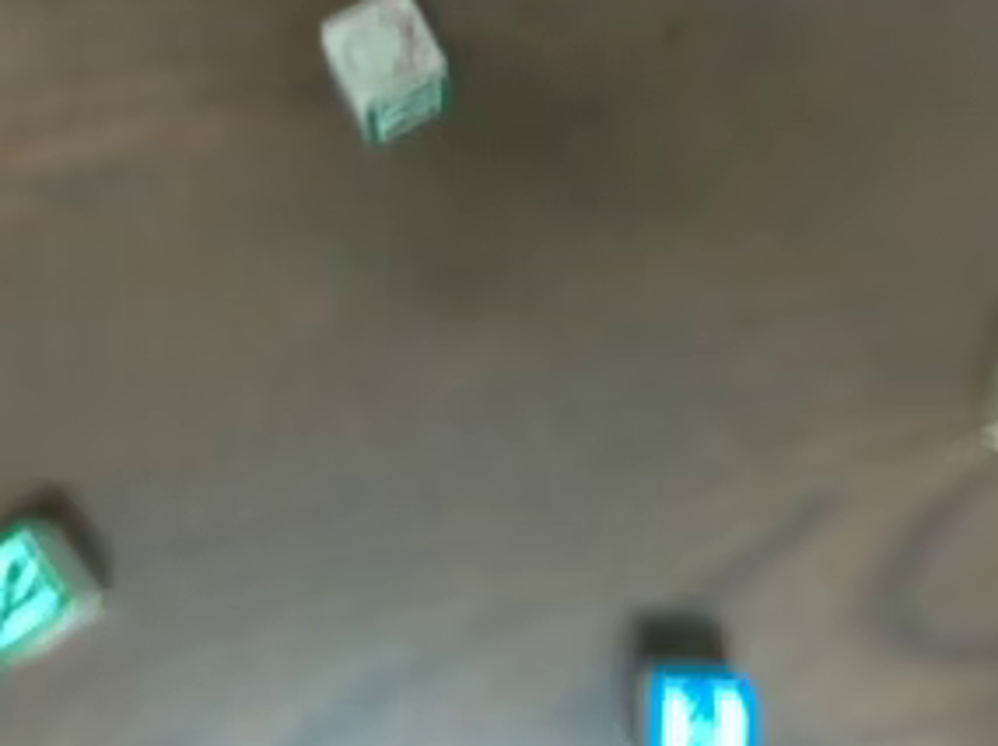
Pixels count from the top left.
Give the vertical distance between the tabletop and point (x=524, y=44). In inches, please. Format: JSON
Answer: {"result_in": 0.0}
